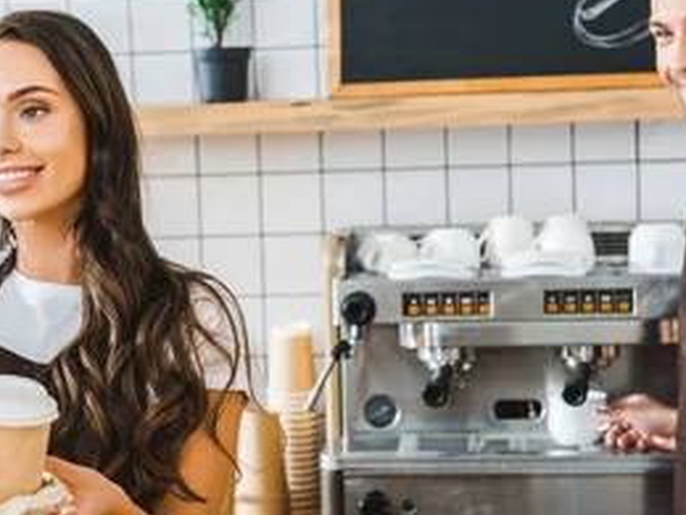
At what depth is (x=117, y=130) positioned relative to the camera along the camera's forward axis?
72.0 inches

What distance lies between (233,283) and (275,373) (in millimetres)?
240

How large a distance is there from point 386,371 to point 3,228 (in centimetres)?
77

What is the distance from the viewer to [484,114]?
2.80m

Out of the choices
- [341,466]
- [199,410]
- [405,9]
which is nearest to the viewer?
[199,410]

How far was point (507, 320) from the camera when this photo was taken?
2.46 m

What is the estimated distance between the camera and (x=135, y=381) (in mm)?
1795

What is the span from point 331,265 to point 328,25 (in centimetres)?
45

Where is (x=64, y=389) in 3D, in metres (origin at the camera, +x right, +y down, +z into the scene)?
(-0.30, 0.14, 1.79)

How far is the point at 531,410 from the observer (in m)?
2.57

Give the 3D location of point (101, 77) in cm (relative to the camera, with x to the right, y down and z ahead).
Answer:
(-27, -20, 181)

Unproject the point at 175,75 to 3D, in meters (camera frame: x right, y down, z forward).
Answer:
(-0.30, -0.33, 2.95)

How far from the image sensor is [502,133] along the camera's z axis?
2949 millimetres

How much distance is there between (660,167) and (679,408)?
791 mm

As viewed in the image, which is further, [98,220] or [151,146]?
[151,146]

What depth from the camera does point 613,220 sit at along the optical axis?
116 inches

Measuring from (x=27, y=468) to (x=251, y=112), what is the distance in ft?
4.78

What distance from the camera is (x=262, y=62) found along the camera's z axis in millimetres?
2948

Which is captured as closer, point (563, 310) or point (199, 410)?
point (199, 410)

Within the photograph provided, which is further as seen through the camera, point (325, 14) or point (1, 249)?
point (325, 14)

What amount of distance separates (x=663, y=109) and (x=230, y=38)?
0.75 meters

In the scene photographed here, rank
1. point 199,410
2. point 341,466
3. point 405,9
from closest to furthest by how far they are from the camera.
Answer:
1. point 199,410
2. point 341,466
3. point 405,9

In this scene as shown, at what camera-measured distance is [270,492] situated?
2.65 metres
